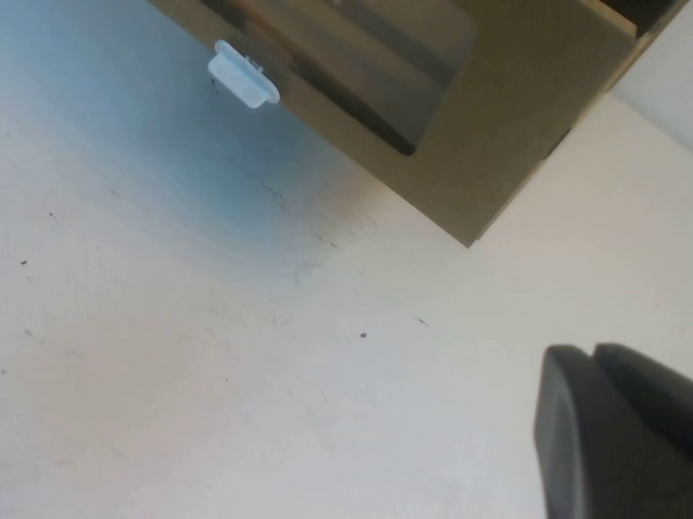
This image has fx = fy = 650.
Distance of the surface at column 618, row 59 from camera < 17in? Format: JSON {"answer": true}
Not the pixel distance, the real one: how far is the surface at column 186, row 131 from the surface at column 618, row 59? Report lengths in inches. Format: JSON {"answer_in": 13.0}
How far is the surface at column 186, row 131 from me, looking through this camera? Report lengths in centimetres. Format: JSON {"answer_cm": 47.2}
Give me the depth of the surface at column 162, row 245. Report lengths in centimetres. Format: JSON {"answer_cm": 40.4}
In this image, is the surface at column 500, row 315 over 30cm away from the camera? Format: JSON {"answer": true}
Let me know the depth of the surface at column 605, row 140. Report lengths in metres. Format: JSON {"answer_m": 0.662}
